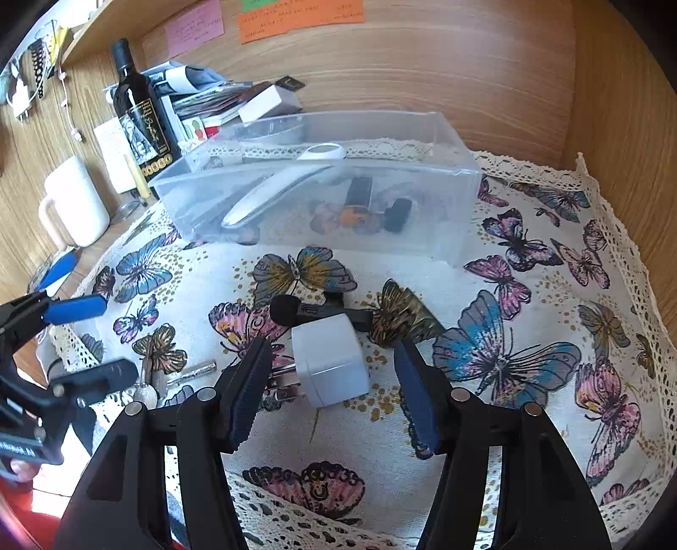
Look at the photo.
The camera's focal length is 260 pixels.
the camera and the white charger block at 330,360 less than 17 centimetres apart?
Yes.
Which is farther away in this picture, the point at 544,197 or the point at 385,260?
The point at 544,197 lies farther out.
How far apart are the white charger block at 330,360 and the point at 470,230 in real space, point to point?
About 16.7 centimetres.
What is the depth value of the point at 548,219?
About 19.6 centimetres.
